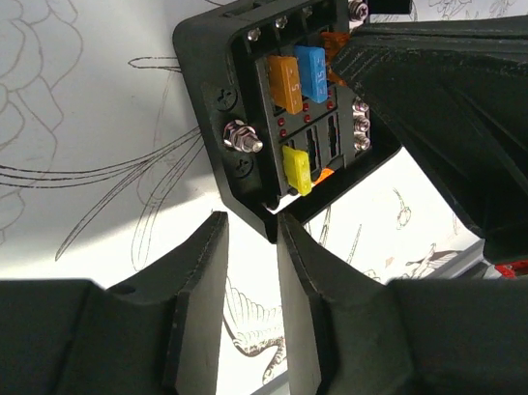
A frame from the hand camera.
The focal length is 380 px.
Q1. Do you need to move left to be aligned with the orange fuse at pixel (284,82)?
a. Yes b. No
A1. b

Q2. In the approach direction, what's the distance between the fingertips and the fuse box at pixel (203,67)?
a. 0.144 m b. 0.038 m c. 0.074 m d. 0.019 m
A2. d

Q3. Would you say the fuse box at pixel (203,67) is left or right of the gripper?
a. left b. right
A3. a

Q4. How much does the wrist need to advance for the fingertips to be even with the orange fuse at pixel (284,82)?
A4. 0.019 m

